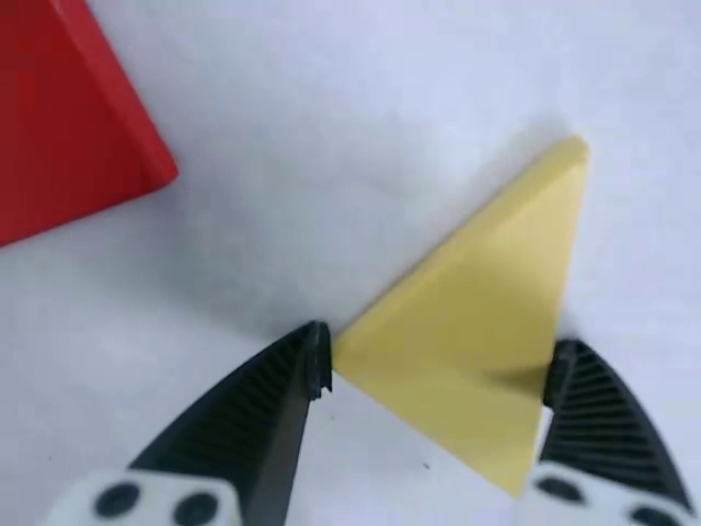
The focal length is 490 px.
The yellow triangle seen at (494, 275) lies at roughly 0.118 meters from the camera.
The offset in depth of the surface at (328, 449) relative to the surface at (241, 170) is 0.050 meters.
The estimated distance from the yellow triangle seen at (494, 275) to the surface at (480, 324) is 0.014 meters.
From the lens, the surface at (333, 25) is about 0.095 meters away.
